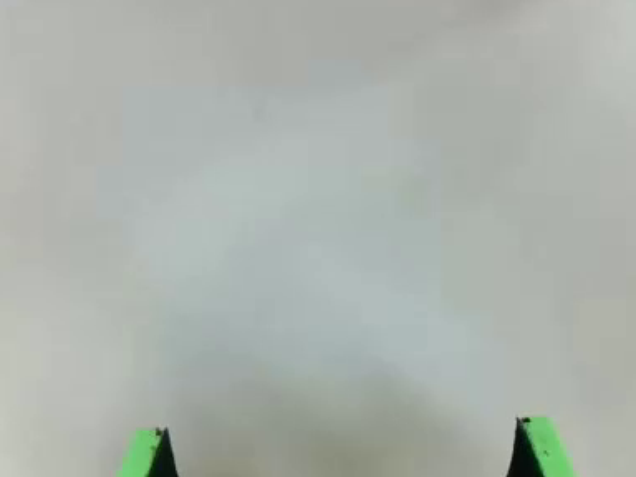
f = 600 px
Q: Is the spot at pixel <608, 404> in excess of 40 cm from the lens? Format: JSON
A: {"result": false}
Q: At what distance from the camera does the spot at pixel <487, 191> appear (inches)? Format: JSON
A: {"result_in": 10.5}
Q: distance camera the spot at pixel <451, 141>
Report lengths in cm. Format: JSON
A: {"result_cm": 26.9}
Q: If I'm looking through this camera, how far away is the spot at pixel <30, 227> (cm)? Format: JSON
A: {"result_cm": 23.8}
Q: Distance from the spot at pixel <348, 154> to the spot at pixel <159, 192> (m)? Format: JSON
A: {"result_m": 0.082}
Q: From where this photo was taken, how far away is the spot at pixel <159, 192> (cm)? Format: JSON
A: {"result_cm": 24.8}
